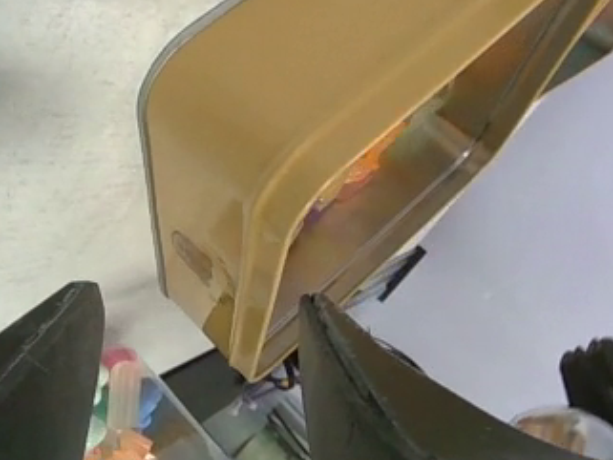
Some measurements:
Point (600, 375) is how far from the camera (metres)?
0.339 metres
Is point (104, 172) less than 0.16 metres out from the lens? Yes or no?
No
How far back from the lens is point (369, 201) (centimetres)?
39.5 centimetres
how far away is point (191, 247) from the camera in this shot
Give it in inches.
10.3 inches
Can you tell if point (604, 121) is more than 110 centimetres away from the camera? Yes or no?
No
